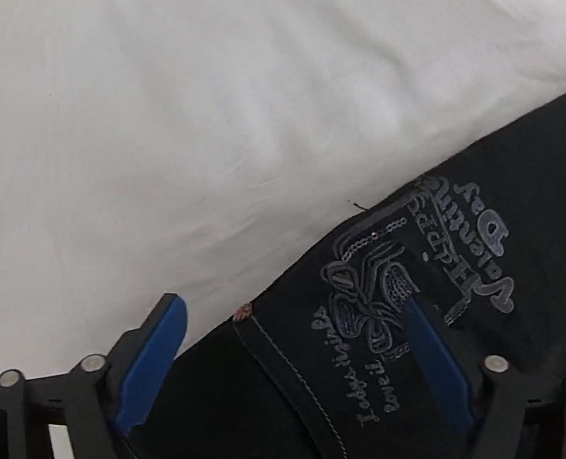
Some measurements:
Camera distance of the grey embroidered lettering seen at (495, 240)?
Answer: roughly 11.9 centimetres
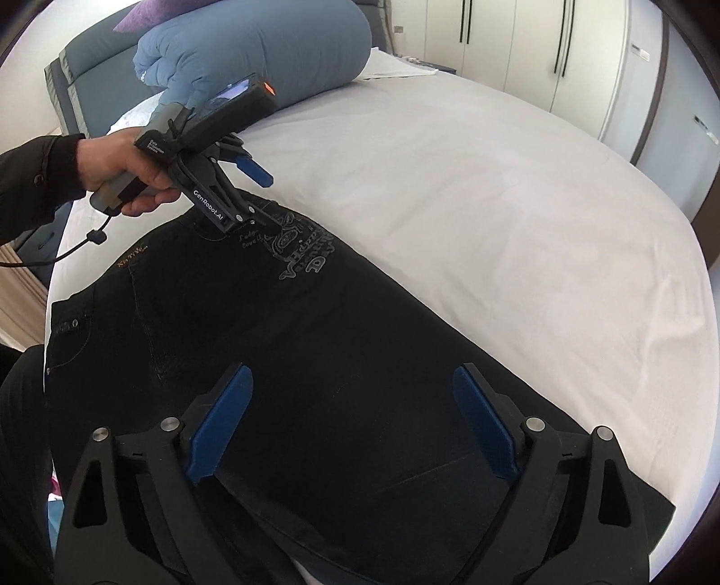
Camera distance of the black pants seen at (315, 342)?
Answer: roughly 25.0 centimetres
